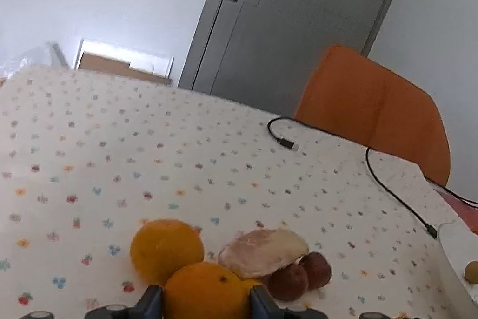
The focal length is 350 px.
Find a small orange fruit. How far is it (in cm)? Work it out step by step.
Position in the image: (163, 245)
Edges: (134, 266), (194, 229)
Size in the image = √((194 - 134)² + (266 - 229)²) = 70 px
Physical size ≈ 3.8 cm
Distance from the camera = focal length × physical size / size in the image = 350 × 3.8 / 70 = 19.0 cm
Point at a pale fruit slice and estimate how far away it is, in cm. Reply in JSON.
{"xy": [256, 254], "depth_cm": 20.0}
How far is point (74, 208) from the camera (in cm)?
21.6
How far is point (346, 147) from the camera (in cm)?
52.3
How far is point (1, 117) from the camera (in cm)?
27.6
